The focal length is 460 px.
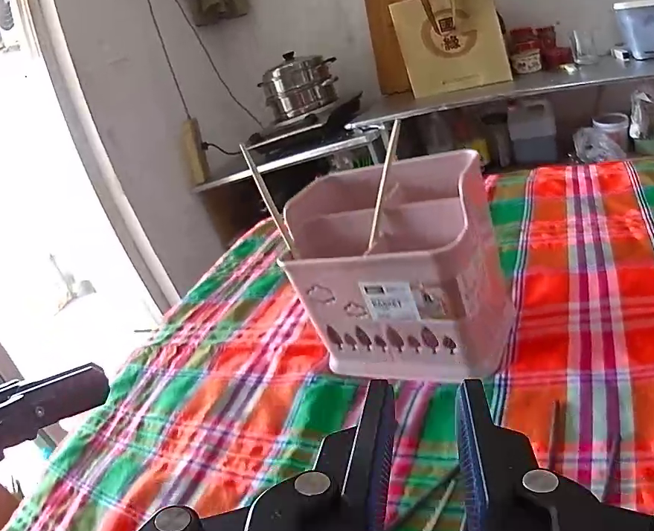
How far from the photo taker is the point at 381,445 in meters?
0.09

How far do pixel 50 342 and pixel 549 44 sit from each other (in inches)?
144.11

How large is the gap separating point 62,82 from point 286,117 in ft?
2.66

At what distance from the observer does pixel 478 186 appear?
0.983 ft

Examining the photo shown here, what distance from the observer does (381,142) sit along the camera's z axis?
51.55 inches

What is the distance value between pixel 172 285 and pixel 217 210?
34.7 centimetres

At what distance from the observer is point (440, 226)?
1.020 ft

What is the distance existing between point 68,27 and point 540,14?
1.58 meters

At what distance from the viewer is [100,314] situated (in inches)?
120.46

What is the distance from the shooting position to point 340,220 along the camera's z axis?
35.5 centimetres

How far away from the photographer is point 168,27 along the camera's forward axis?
1.50 meters

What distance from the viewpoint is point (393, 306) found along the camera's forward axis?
0.31 m

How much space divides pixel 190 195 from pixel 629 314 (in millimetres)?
1554

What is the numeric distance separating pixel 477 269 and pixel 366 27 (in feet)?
5.13

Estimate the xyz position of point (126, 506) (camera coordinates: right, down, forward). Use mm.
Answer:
(-184, 201, 330)

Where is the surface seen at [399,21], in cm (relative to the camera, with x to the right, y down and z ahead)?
(19.0, -74.4, 124.0)

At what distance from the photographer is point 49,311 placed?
356.0cm

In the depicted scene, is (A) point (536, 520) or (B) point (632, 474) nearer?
(A) point (536, 520)

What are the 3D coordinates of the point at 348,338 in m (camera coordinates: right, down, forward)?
(0.017, 0.058, 0.362)

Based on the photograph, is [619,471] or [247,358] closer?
[619,471]

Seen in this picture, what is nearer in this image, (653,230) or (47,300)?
(653,230)

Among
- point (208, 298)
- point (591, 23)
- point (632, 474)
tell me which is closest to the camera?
point (632, 474)

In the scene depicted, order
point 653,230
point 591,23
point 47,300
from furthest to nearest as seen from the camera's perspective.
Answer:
point 47,300, point 591,23, point 653,230
